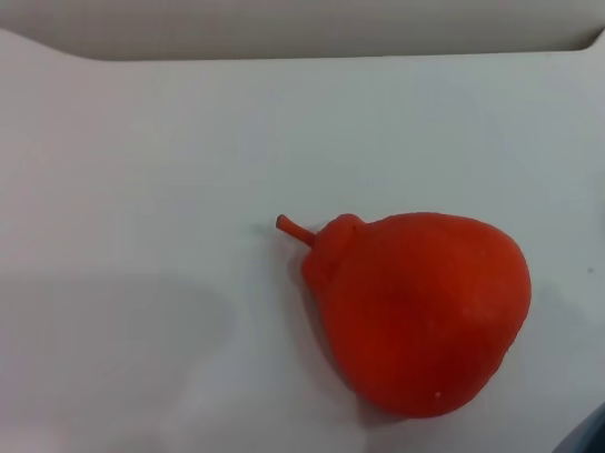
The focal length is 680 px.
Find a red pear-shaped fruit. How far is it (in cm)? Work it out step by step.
Pixel: (418, 311)
Edges: (320, 317), (528, 313)
Size in pixels = √((528 − 320)² + (317 − 313)²) = 208 px
Physical size ≈ 7.8 cm
Distance from the camera = focal length × physical size ÷ size in pixels = 680 × 7.8 ÷ 208 = 25.5 cm
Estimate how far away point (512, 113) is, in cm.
38.4
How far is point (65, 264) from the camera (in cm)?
24.8
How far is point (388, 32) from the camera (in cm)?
38.5
